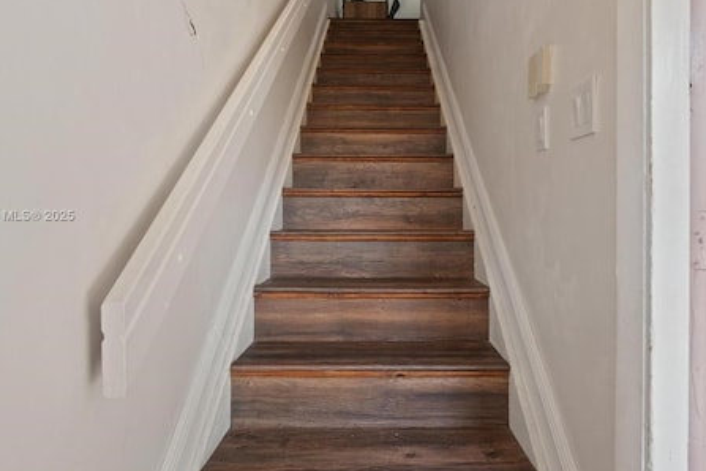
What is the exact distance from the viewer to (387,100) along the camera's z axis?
110 inches

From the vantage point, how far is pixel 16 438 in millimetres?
647

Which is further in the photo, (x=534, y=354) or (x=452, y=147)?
(x=452, y=147)

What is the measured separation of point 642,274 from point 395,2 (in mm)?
5954

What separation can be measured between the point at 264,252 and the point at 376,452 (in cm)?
80

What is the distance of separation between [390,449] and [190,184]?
2.61 feet

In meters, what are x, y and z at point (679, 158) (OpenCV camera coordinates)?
(0.50, -0.12, 0.74)

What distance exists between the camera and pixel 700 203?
0.74m

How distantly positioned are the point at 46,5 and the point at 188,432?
89 centimetres

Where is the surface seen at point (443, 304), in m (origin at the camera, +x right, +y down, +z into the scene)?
(0.29, 0.22, 1.60)

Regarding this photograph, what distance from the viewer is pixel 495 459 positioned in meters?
1.20

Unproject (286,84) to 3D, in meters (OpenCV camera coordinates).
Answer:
(-0.30, -0.68, 2.26)

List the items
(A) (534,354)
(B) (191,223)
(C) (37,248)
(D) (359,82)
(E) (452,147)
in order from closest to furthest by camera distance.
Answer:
(C) (37,248)
(B) (191,223)
(A) (534,354)
(E) (452,147)
(D) (359,82)

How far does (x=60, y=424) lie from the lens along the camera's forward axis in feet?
2.39

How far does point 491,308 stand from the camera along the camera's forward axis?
1.56 m

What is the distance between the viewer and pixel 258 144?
5.83 feet

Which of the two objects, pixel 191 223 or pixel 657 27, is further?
pixel 191 223

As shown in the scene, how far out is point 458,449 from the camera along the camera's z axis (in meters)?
1.25

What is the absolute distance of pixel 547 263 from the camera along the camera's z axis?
3.82 ft

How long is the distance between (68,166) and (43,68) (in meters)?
0.13

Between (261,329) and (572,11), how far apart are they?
4.04 feet

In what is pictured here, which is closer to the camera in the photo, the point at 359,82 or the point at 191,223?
the point at 191,223

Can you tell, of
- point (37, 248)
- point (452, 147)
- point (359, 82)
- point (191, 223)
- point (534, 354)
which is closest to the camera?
point (37, 248)
